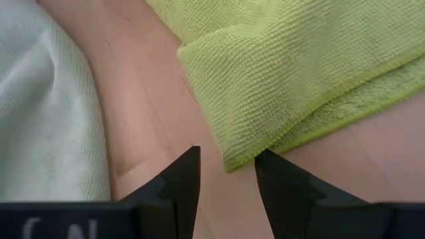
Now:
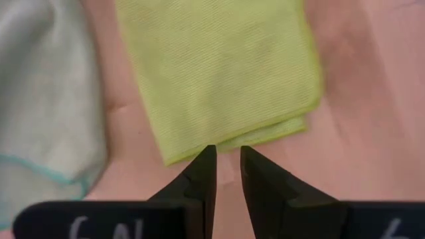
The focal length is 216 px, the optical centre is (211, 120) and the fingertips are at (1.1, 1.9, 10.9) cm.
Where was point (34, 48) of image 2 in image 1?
[33, 112]
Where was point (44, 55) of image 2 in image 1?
[44, 119]
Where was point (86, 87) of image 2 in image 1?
[85, 146]
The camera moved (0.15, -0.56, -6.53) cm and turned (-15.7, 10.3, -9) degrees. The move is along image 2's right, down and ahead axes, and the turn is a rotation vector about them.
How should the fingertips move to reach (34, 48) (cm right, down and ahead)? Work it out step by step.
Match in image 1: (33, 112)
Lens distortion: small
Corrected for the turn = (33, 112) rotated by (15.7, -10.3, 9) degrees = (-53, 2)
Shift in x = -53 - 34 = -87 px
Pixels from centre = -53 - 211 = -264 px
Depth = (focal length · move right - pixels from centre · move ahead) / shift = (216 · 0.15 - (-264) · (-6.53)) / (-87) = (32.4 - 1723.92) / (-87) = -1691.52 / (-87) = 19.4 cm
Right of the camera ≈ -16.1 cm
Down from the camera ≈ -6.6 cm
From the fingertips = (right, down, depth) - fingertips = (-16.1, -6.6, 19.4) - (1.1, 1.9, 10.9) = (-17.2, -8.5, 8.5) cm
Between the fingers? no
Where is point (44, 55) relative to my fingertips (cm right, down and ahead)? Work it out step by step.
Match in image 1: (44, 119)
Lens distortion: small
Corrected for the turn = (44, 119) rotated by (15.7, -10.3, 9) degrees = (-35, 15)
Shift in x = -35 - 44 = -79 px
Pixels from centre = -35 - 211 = -246 px
Depth = (focal length · move right - pixels from centre · move ahead) / shift = (216 · 0.15 - (-246) · (-6.53)) / (-79) = (32.4 - 1606.38) / (-79) = -1573.98 / (-79) = 19.9 cm
Right of the camera ≈ -15.5 cm
Down from the camera ≈ -6.1 cm
From the fingertips = (right, down, depth) - fingertips = (-15.5, -6.1, 19.9) - (1.1, 1.9, 10.9) = (-16.6, -8.0, 9.0) cm
Between the fingers? no
